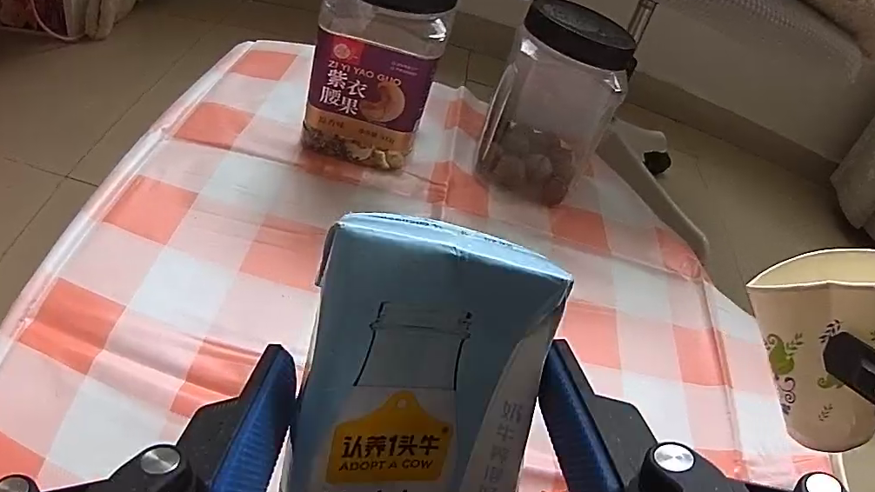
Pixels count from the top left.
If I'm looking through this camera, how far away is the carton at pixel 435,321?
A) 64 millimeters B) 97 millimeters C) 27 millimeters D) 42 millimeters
B
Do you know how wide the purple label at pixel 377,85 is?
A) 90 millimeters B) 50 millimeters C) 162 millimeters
A
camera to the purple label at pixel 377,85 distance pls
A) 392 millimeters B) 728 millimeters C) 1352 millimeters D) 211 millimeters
A
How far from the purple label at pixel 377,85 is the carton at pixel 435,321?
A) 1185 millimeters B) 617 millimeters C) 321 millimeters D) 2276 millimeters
C
